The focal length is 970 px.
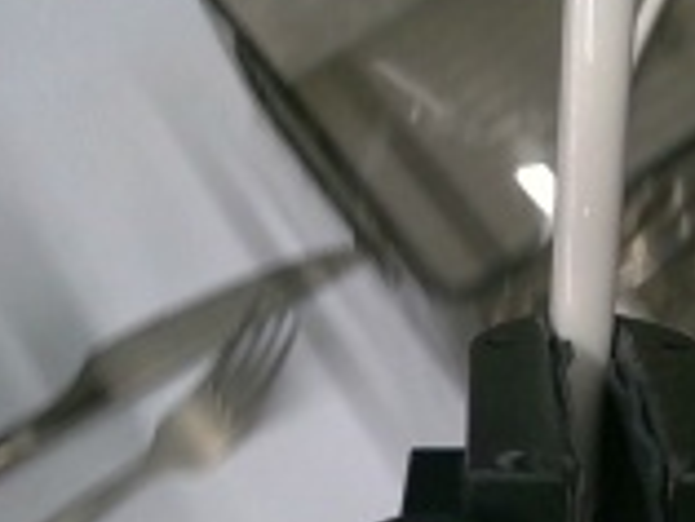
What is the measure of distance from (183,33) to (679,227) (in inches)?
8.77

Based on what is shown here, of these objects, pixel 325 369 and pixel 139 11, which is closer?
pixel 325 369

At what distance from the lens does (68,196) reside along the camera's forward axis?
0.355m

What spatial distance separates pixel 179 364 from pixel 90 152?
0.098m

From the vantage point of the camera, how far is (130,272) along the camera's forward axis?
33.2cm

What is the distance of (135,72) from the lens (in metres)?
0.378

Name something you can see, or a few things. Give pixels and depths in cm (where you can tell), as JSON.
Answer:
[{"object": "chopstick", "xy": [599, 77]}, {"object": "fork", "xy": [95, 502], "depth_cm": 29.3}, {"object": "bin", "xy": [431, 77], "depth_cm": 34.0}]

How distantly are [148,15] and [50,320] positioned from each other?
5.17 inches

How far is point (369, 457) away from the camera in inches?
10.90

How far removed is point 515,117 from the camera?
32.3 centimetres

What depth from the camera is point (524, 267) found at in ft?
0.688

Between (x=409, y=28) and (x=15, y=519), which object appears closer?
(x=15, y=519)

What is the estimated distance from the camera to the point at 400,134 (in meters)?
0.331

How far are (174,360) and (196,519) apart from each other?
5.2cm

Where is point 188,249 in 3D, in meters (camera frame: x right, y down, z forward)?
(-0.051, -0.003, 0.330)

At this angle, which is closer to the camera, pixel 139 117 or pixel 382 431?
pixel 382 431

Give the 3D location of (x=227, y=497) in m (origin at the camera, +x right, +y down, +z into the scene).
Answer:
(-0.034, 0.069, 0.283)

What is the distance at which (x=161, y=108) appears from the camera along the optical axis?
0.365 meters
